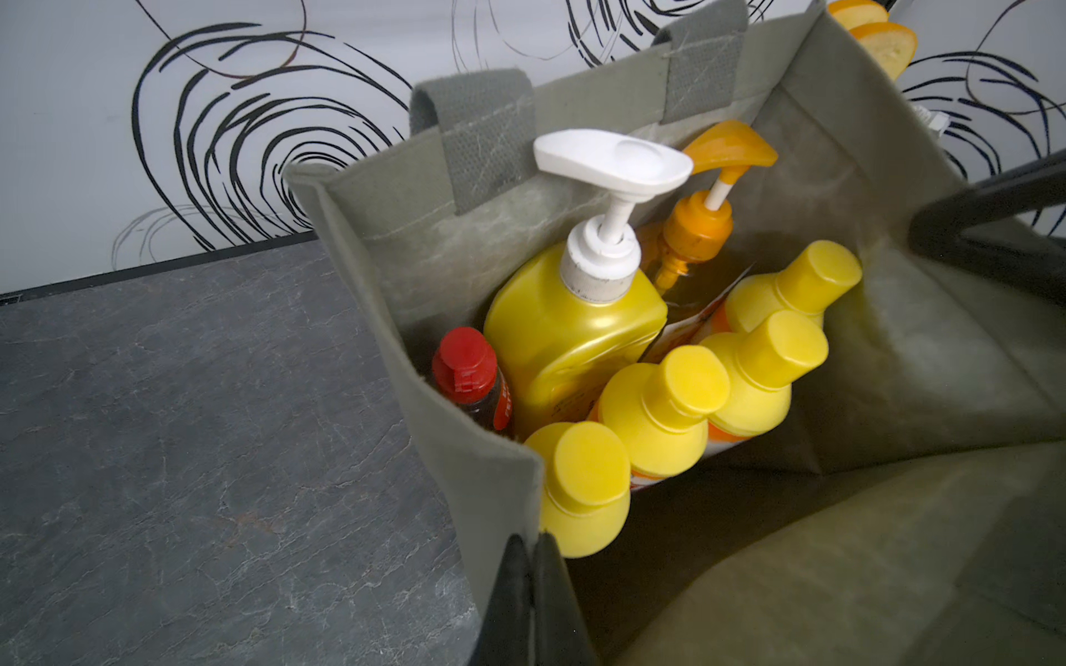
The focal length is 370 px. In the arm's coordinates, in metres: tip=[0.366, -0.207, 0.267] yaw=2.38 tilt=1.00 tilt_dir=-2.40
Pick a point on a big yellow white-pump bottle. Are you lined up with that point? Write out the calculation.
Big yellow white-pump bottle: pixel (571, 339)
Spot straight below the gripper: (494, 563)
Error right in the image: about 0.026 m
Error up in the image: about 0.087 m
Image right, in the arm's axes = (cos(yaw), sin(yaw)) = (cos(2.38), sin(2.38)) = (-0.724, 0.690)
Image up, in the arm's axes = (-sin(yaw), cos(yaw)) = (-0.690, -0.724)
Move = error right * image right + error up * image up = 0.026 * (-0.724, 0.690) + 0.087 * (-0.690, -0.724) = (-0.079, -0.045) m
Goal = tip + move = (0.366, -0.207) + (-0.079, -0.045) = (0.287, -0.252) m
Length of the move = sqrt((-0.079)^2 + (-0.045)^2) = 0.091 m
Lined up (within 0.02 m)? 0.091 >= 0.02, so no
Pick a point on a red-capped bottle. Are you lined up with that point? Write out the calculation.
Red-capped bottle: pixel (464, 366)
Spot straight below the gripper: (494, 563)
Error right in the image: about -0.023 m
Error up in the image: about 0.066 m
Image right, in the arm's axes = (cos(yaw), sin(yaw)) = (cos(2.38), sin(2.38)) = (-0.724, 0.690)
Image up, in the arm's axes = (-sin(yaw), cos(yaw)) = (-0.690, -0.724)
Move = error right * image right + error up * image up = -0.023 * (-0.724, 0.690) + 0.066 * (-0.690, -0.724) = (-0.029, -0.064) m
Goal = tip + move = (0.366, -0.207) + (-0.029, -0.064) = (0.337, -0.271) m
Length of the move = sqrt((-0.029)^2 + (-0.064)^2) = 0.070 m
Lined up (within 0.02 m)? 0.070 >= 0.02, so no
